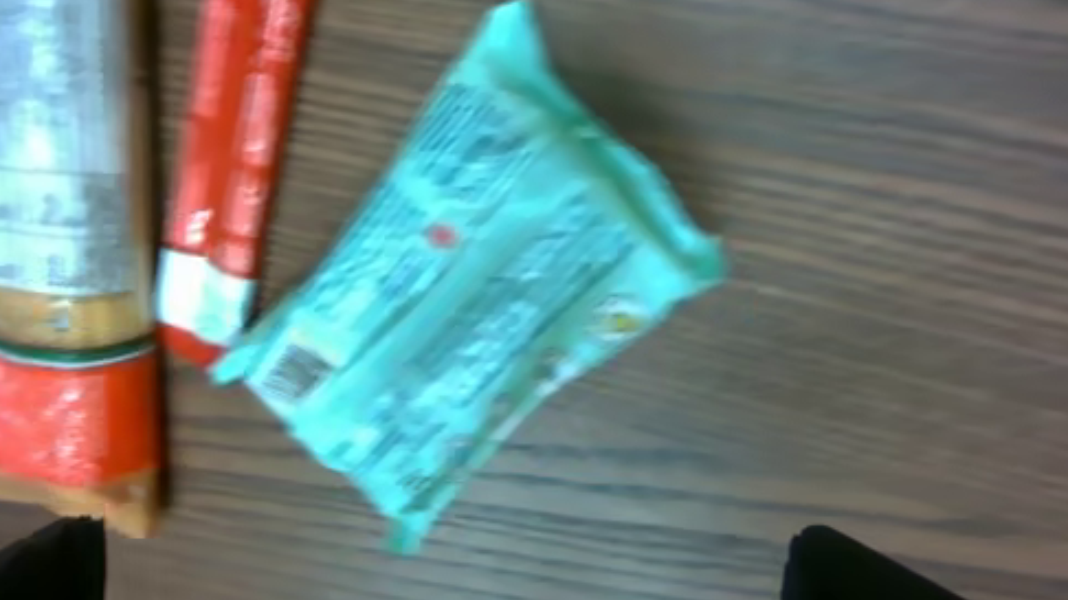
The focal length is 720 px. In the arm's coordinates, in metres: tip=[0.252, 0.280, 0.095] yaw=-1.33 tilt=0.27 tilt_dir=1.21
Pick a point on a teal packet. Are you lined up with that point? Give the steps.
Teal packet: pixel (466, 256)
Spot straight below the gripper: (523, 356)
Gap right in the picture ~ -0.014 m
Gap up in the picture ~ 0.023 m
Picture right, in the arm's axes = (cos(yaw), sin(yaw)) = (cos(-1.33), sin(-1.33)) = (0.238, -0.971)
Picture up, in the arm's axes = (-sin(yaw), cos(yaw)) = (0.971, 0.238)
Move = gap right * picture right + gap up * picture up = -0.014 * (0.238, -0.971) + 0.023 * (0.971, 0.238) = (0.019, 0.019) m
Target = tip + move = (0.252, 0.280) + (0.019, 0.019) = (0.271, 0.299) m
Length of the move = sqrt(0.019**2 + 0.019**2) = 0.027 m
Lined up (within 0.02 m)? 0.027 >= 0.02, so no
